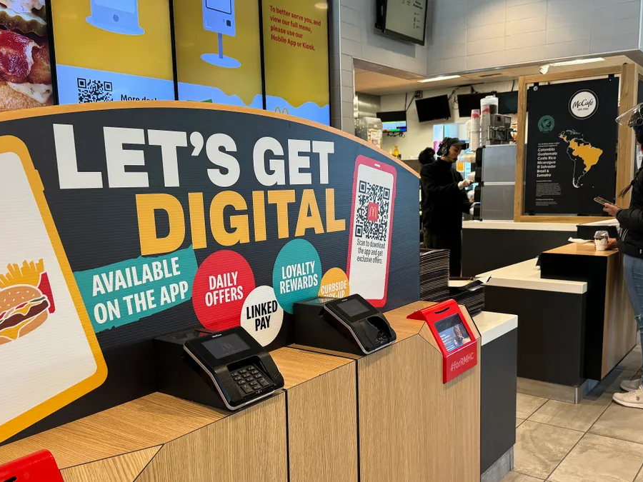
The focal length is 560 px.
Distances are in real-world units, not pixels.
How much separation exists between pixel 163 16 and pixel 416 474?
310 centimetres

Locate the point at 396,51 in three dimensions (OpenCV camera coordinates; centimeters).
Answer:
(78, -196, 574)

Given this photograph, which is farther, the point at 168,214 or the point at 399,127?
the point at 399,127

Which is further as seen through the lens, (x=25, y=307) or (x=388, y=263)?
(x=388, y=263)

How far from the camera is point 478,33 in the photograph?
5.81m

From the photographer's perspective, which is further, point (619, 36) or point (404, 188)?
point (619, 36)

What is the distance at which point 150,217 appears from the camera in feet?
4.01

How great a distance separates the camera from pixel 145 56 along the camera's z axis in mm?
3456

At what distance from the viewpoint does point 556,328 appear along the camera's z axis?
3.34 meters

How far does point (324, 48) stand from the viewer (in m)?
4.87

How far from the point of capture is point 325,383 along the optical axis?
1300 millimetres

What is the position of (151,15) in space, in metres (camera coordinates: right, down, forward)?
(-1.05, -1.39, 3.46)

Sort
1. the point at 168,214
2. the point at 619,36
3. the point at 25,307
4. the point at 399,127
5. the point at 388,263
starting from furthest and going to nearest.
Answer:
the point at 399,127 → the point at 619,36 → the point at 388,263 → the point at 168,214 → the point at 25,307

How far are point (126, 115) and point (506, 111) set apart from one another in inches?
321

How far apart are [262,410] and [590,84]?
14.8 feet

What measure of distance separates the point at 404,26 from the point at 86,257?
524 centimetres

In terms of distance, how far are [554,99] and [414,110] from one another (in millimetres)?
5303

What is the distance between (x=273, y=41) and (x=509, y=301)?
2.63 metres

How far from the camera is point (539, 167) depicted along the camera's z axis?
4.98 meters

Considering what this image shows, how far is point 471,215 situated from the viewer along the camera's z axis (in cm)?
697

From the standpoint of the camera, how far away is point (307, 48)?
466 centimetres

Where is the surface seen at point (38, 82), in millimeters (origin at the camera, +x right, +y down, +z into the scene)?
(-1512, -847, 3010)

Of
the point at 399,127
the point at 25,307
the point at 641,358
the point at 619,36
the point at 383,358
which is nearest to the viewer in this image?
the point at 25,307
